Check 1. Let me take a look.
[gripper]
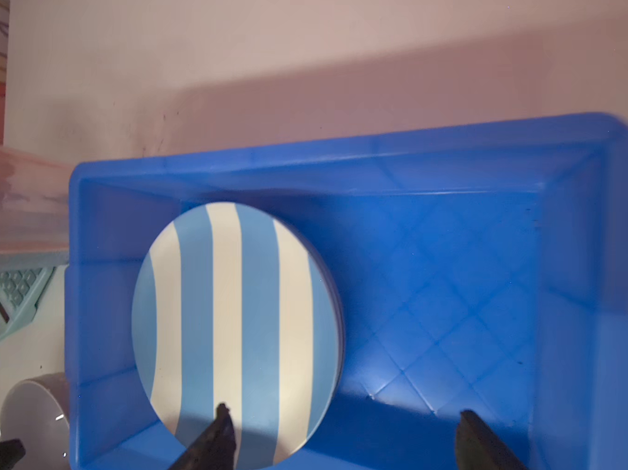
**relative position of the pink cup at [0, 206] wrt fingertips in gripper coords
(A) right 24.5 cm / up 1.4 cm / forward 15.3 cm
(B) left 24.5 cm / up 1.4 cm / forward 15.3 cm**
B

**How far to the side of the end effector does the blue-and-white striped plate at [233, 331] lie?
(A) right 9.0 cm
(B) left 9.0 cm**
B

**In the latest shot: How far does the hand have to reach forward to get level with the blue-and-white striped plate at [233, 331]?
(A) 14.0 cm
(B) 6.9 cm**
A

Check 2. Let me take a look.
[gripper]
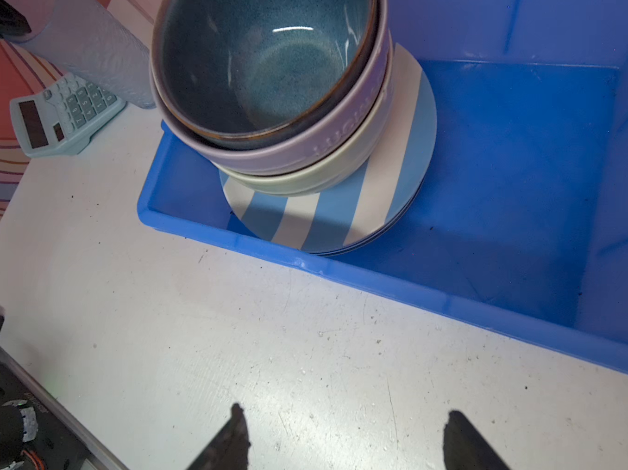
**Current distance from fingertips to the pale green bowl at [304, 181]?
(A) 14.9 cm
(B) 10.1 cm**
A

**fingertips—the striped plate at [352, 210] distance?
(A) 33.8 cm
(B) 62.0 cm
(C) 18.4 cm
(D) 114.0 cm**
C

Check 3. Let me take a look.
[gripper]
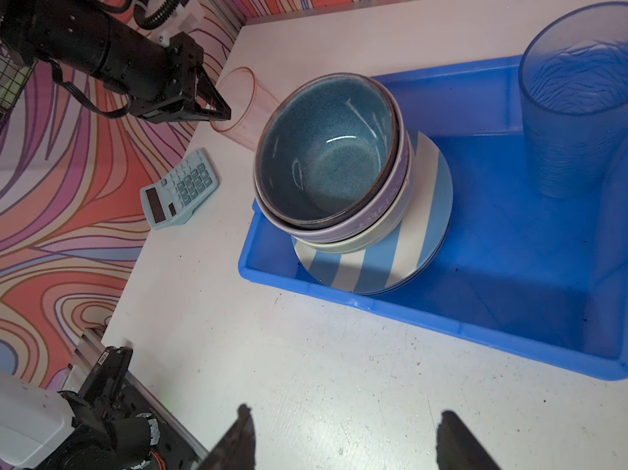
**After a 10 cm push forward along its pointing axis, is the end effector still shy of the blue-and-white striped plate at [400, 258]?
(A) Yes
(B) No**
A

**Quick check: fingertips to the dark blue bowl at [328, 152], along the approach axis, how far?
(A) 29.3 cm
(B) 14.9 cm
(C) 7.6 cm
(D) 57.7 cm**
A

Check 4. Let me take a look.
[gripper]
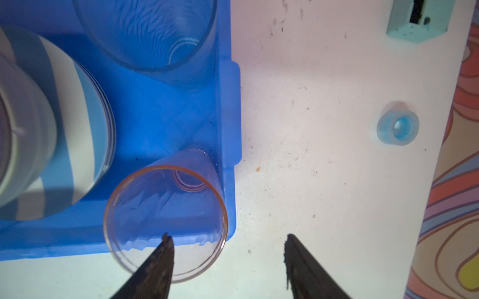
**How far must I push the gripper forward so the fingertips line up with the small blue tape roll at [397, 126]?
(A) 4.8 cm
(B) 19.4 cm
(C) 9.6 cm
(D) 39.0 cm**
B

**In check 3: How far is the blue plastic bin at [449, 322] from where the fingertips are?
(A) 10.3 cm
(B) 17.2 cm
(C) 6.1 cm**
B

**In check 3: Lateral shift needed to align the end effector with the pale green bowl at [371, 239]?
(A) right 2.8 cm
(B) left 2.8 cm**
A

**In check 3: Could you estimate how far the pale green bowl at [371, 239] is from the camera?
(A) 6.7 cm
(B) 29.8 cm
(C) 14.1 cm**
B

